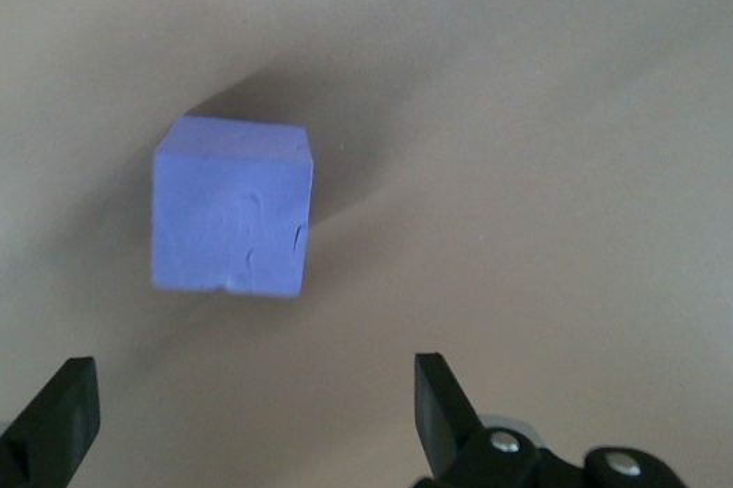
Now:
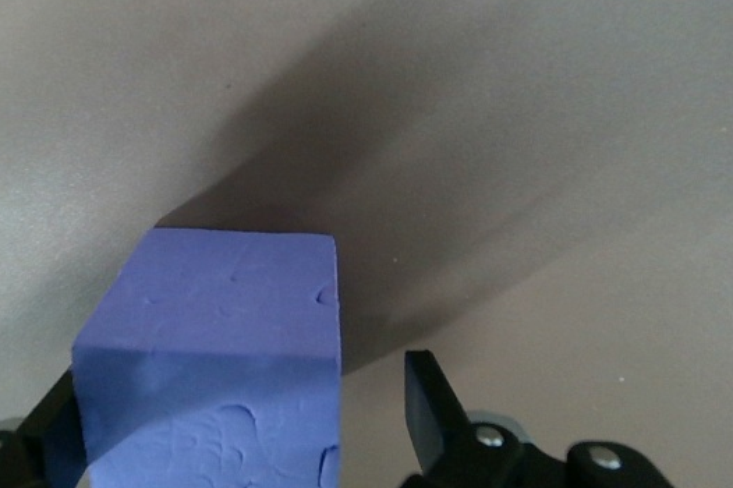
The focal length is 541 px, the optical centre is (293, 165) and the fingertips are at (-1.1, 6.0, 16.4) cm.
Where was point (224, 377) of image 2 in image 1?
[246, 176]
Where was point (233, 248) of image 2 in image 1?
[240, 126]
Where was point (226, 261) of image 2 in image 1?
[236, 133]
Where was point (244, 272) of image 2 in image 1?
[250, 135]
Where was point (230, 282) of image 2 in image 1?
[242, 140]
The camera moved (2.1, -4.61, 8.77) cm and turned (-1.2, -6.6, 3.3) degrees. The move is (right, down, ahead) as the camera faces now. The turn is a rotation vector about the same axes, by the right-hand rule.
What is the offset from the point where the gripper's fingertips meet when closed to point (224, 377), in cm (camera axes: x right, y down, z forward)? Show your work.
Same point in image 1: (246, 176)
Lens distortion: small
Without the rotation = (246, 176) rotated by (1.2, 6.6, -3.3) degrees = (309, 166)
Disparity in y = 166 - 377 = -211 px
Pixels from centre = 166 - 165 = 1 px
Depth = (focal length * move down - pixels from centre * move ahead) / disparity = (541 * (-4.61) - 1 * 8.77) / (-211) = (-2494.01 - 8.77) / (-211) = -2502.78 / (-211) = 11.9 cm
Right of the camera = (x - centre x) * depth / focal length = (224 - 293) * 11.9 / 541 = -1.5 cm
Down from the camera = (y - centre y) * depth / focal length = (377 - 165) * 11.9 / 541 = 4.7 cm
Offset = (right, down, depth) - fingertips = (-1.5, 4.7, 11.9) - (-1.1, 6.0, 16.4) = (-0.4, -1.3, -4.5) cm
Between the fingers? no
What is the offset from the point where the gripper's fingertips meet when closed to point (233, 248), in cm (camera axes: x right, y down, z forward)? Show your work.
Same point in image 1: (240, 126)
Lens distortion: small
Without the rotation = (240, 126) rotated by (1.2, 6.6, -3.3) degrees = (300, 116)
Disparity in y = 116 - 248 = -132 px
Pixels from centre = 116 - 165 = -49 px
Depth = (focal length * move down - pixels from centre * move ahead) / disparity = (541 * (-4.61) - (-49) * 8.77) / (-132) = (-2494.01 - (-429.73)) / (-132) = -2064.28 / (-132) = 15.6 cm
Right of the camera = (x - centre x) * depth / focal length = (233 - 293) * 15.6 / 541 = -1.7 cm
Down from the camera = (y - centre y) * depth / focal length = (248 - 165) * 15.6 / 541 = 2.4 cm
Offset = (right, down, depth) - fingertips = (-1.7, 2.4, 15.6) - (-1.1, 6.0, 16.4) = (-0.6, -3.6, -0.8) cm
Between the fingers? no
